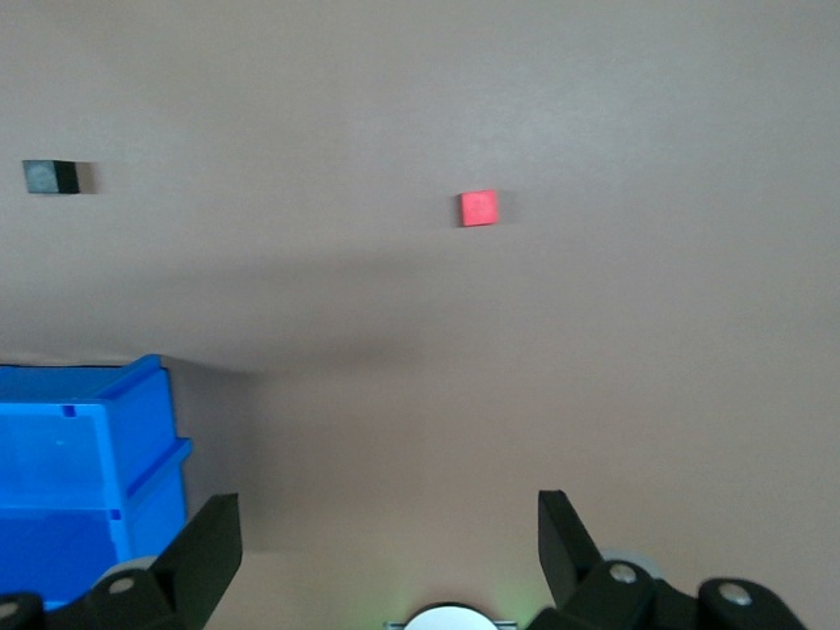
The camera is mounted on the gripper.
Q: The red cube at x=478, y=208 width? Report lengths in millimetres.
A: 38 millimetres
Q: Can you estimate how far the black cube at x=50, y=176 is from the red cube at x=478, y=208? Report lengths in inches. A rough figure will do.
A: 18 inches
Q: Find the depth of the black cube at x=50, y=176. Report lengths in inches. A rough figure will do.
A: 22 inches
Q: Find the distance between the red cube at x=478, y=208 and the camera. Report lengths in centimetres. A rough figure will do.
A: 55 centimetres
